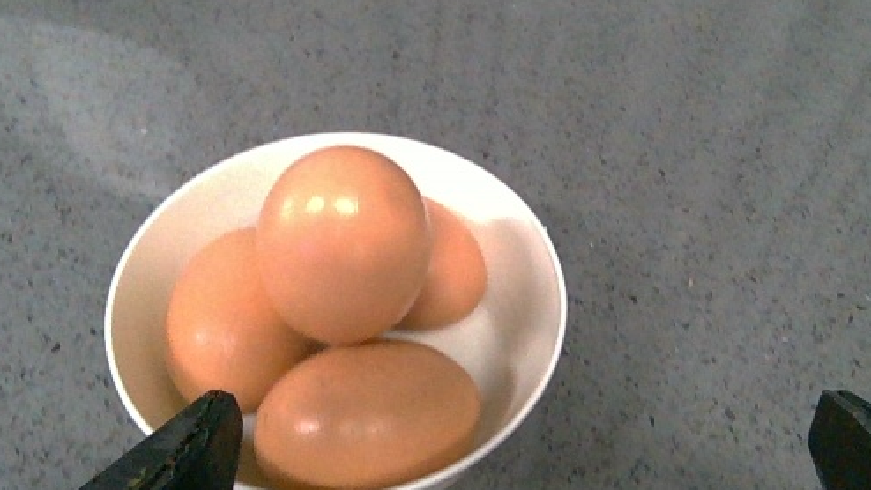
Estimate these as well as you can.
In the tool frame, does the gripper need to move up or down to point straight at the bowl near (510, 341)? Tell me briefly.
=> The gripper should go down.
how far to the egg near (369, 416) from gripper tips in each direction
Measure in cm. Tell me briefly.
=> 2.9cm left, 4.5cm down and 4.7cm forward from the fingertips.
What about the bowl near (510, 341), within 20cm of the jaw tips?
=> yep
